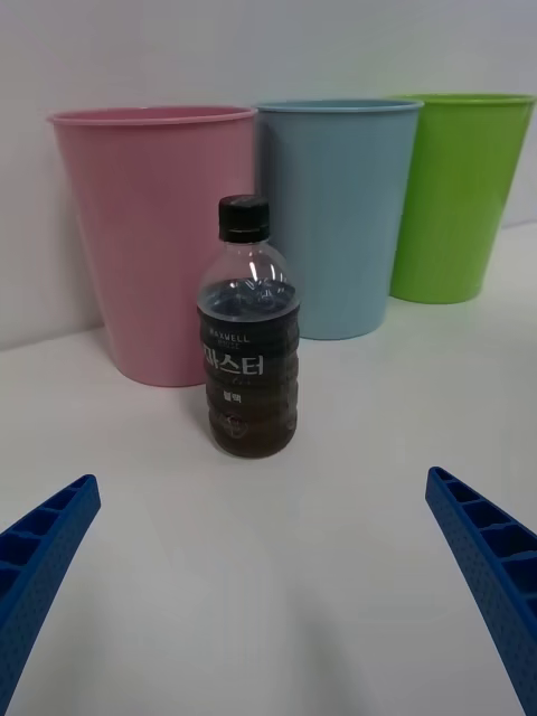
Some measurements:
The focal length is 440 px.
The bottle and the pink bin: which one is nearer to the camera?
the bottle

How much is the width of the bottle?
65 mm

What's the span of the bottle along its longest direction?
184 mm

